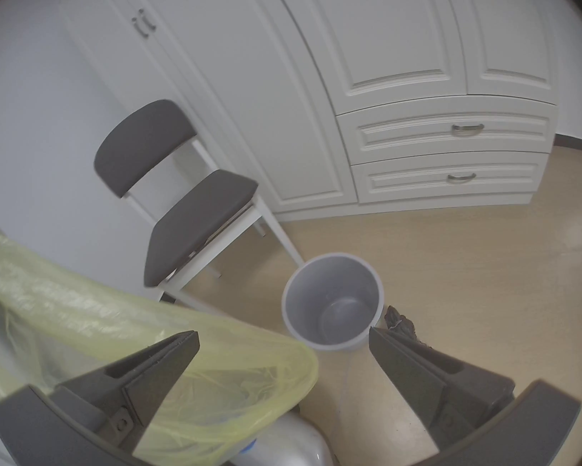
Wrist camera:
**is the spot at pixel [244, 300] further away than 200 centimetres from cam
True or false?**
false

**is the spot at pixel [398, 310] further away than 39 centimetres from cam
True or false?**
true

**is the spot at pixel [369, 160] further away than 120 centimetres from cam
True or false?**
false

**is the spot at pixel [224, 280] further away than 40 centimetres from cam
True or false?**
true

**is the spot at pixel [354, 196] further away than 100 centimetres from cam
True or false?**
false

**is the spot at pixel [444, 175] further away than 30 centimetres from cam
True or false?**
true

